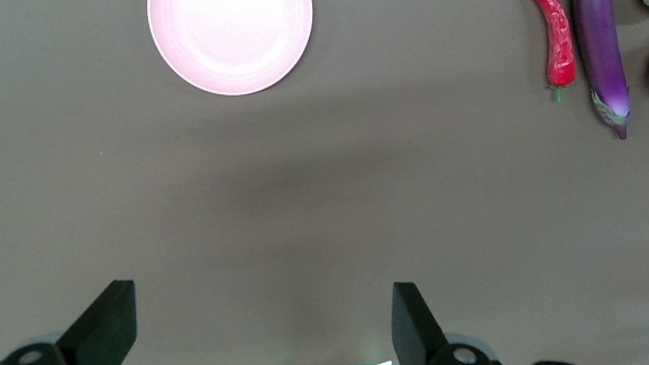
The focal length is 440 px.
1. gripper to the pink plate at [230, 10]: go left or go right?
left
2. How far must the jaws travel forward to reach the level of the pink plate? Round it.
~0.39 m
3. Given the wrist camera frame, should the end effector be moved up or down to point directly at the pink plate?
up
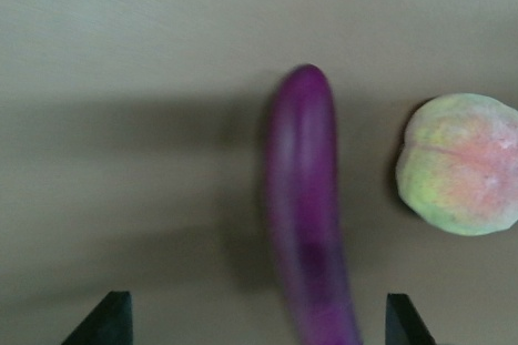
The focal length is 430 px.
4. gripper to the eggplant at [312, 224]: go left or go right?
right
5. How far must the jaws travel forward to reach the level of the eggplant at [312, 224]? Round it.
~0.07 m
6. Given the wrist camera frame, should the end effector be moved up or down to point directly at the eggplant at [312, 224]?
up
